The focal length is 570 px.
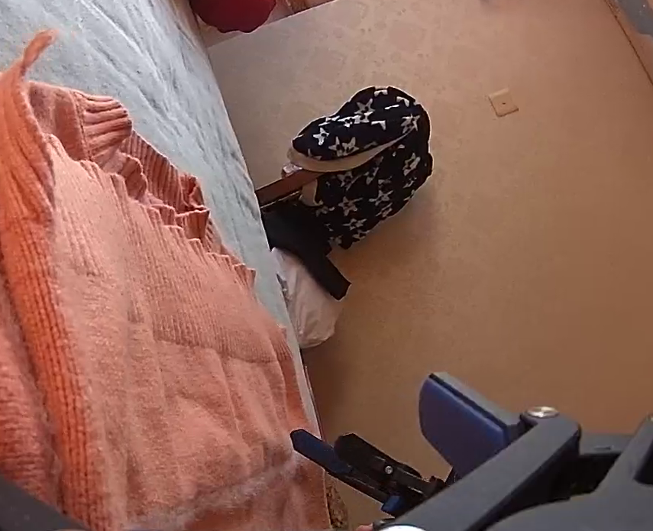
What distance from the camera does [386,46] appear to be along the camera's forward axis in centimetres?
193.6

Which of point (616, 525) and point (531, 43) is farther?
point (531, 43)

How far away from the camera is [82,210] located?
207mm

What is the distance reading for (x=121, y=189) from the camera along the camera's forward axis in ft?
0.895

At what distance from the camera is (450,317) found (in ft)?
5.804

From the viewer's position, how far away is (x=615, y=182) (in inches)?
69.15

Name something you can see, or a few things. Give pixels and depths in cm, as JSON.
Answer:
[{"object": "star-patterned bag", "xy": [363, 163], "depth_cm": 148.3}]

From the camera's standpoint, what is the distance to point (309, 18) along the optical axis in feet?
6.539

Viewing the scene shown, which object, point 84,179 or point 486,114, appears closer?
point 84,179

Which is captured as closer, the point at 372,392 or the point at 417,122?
the point at 417,122

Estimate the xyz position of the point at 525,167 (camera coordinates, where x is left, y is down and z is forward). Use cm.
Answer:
(-67.4, -31.6, 180.9)

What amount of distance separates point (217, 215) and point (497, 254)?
1.391 metres

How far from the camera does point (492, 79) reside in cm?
187.1

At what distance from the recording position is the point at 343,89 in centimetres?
192.4

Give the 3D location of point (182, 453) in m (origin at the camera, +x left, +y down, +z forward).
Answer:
(0.057, 0.078, 0.220)

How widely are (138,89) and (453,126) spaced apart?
160.1 cm

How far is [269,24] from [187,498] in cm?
206.1

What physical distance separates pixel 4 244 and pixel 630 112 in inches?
82.98
